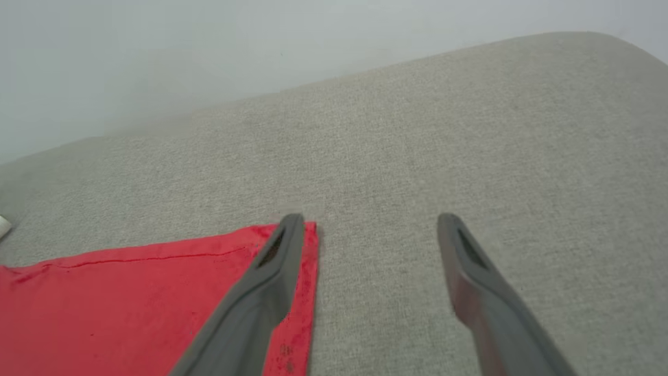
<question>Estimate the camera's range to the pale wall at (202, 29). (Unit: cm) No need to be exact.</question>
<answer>The distance between the lens and the pale wall at (202, 29) is 53 centimetres.</answer>
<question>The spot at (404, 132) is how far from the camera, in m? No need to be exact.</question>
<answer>Measured from the camera, the spot at (404, 132) is 0.27 metres away.</answer>
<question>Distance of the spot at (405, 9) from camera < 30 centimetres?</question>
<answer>No.</answer>
